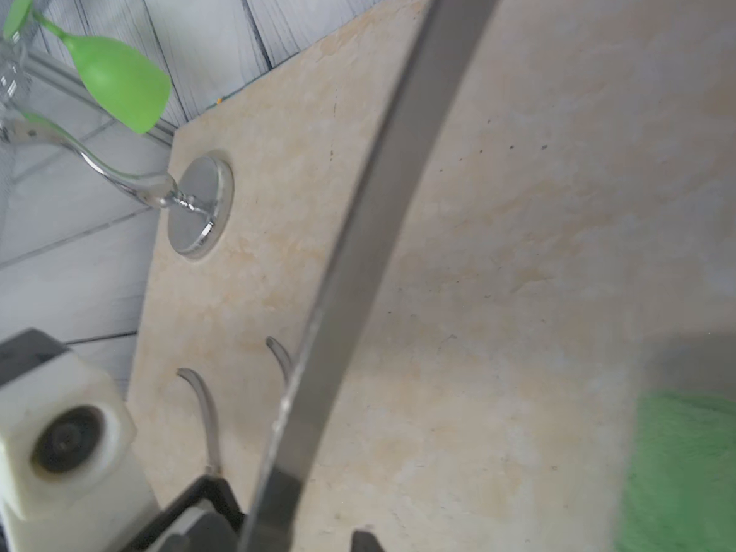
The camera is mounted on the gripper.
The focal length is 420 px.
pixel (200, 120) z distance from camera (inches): 26
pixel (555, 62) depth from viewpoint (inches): 14
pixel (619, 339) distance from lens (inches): 12
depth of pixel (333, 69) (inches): 20
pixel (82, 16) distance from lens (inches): 20
